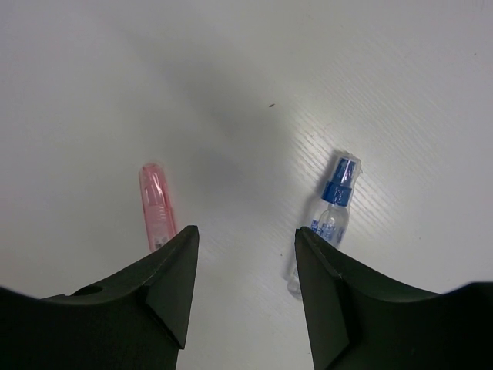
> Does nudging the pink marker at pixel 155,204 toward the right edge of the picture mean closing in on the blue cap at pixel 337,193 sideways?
yes
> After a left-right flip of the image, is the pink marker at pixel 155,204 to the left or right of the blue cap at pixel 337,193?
right
